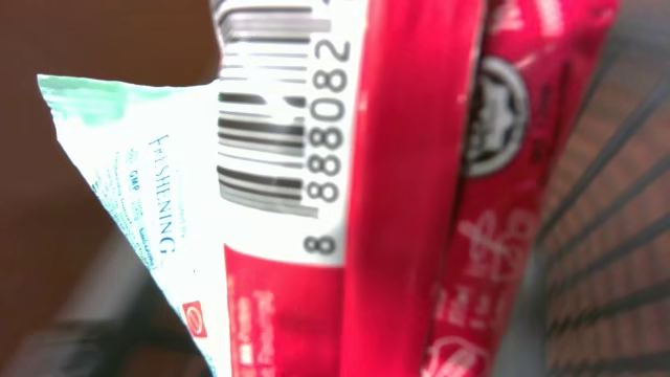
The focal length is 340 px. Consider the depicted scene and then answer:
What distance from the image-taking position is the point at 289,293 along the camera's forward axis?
64mm
